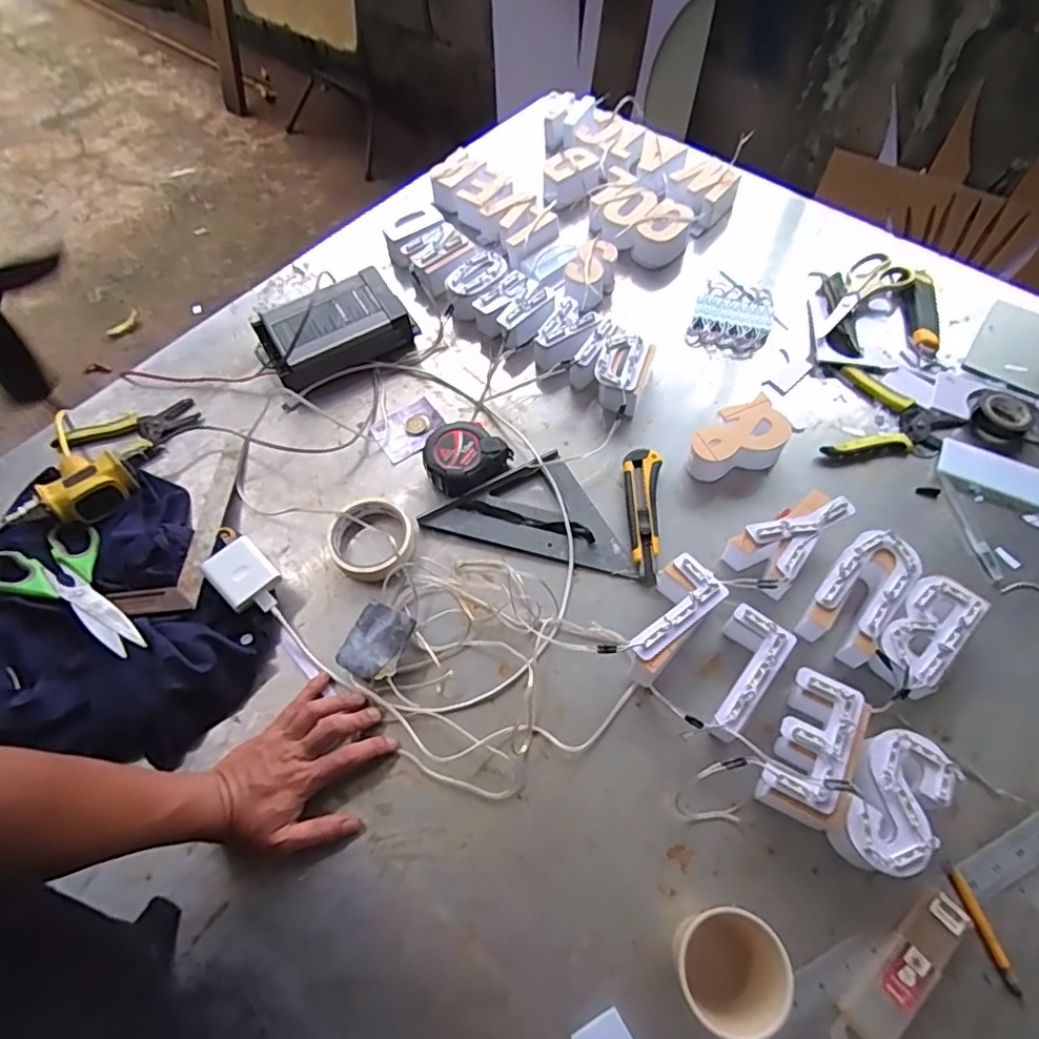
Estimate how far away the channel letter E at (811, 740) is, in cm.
53.4
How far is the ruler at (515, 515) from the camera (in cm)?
68.0
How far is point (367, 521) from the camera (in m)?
0.649
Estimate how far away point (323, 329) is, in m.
0.767
